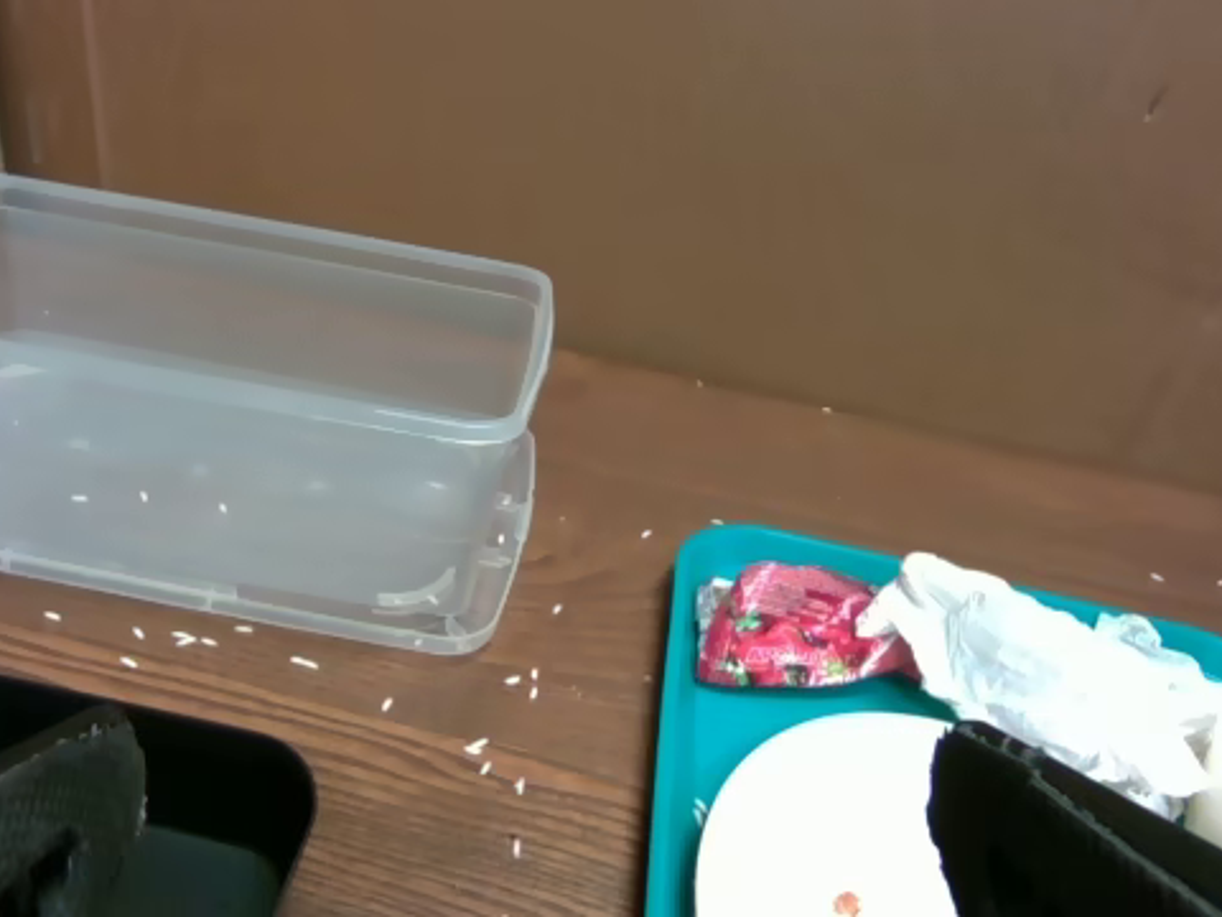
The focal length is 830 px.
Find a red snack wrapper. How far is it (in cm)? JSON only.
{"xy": [782, 640], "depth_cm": 34.2}
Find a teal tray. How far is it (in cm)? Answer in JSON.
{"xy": [721, 722], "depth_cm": 32.3}
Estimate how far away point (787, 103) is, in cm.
51.5
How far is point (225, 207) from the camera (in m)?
0.627
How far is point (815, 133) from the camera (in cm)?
52.1
